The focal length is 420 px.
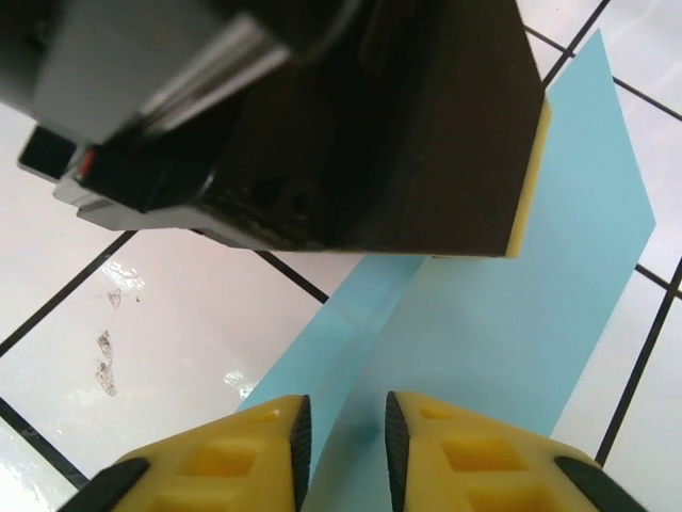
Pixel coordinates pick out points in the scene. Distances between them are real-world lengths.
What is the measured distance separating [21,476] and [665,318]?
0.255 m

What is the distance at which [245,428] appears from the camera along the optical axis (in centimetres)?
7.4

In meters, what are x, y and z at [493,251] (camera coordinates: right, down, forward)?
(0.027, -0.002, 0.073)

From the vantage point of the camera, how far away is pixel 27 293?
0.523 ft

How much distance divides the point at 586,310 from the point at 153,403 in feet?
0.580

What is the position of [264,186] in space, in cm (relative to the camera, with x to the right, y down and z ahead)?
(-1.0, -1.0, 5.5)

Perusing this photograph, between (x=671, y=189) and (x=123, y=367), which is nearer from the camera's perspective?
(x=123, y=367)

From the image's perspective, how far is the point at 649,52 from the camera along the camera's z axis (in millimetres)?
243

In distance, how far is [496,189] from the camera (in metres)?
0.071

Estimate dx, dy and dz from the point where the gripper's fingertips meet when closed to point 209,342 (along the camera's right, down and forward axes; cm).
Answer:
(-5.2, -0.3, 6.6)

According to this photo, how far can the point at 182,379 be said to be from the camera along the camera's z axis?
15.4cm

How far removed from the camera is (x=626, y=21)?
251 millimetres

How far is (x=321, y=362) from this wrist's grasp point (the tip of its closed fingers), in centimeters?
6.9

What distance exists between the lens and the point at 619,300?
0.599 feet

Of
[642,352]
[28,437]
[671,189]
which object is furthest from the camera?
[671,189]

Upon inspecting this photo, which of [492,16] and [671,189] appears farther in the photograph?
[671,189]

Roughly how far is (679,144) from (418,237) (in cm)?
23.9

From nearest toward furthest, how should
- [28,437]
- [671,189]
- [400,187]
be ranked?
[400,187]
[28,437]
[671,189]

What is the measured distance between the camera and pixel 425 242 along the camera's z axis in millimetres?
60

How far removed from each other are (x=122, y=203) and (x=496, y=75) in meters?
0.061

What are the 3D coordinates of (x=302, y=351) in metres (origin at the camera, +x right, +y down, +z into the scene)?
(-0.015, 0.035, 0.162)

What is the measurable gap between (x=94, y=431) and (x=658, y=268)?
24.2 centimetres

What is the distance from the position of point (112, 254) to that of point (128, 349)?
4.0 cm

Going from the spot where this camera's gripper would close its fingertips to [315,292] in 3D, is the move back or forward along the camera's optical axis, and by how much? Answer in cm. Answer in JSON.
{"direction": "forward", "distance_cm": 7.8}

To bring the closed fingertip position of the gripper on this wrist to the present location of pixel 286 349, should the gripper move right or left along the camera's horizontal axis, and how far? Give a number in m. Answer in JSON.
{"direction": "left", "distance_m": 0.023}

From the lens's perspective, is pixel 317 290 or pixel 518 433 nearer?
pixel 518 433

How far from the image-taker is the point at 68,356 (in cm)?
15.3
